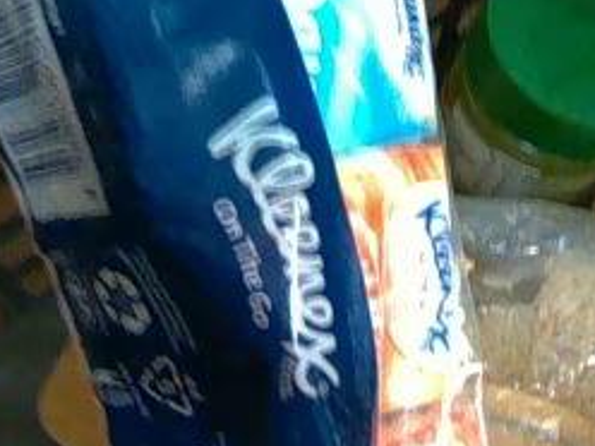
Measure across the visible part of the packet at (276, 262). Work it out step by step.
True span ≈ 7.4 cm
Opposite edges: (61, 297), (452, 235)
Span in pixels = √((452 − 61)² + (297 − 235)²) = 396 px
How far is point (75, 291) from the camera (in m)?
0.14
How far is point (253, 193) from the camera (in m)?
0.12
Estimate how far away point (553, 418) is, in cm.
21.0
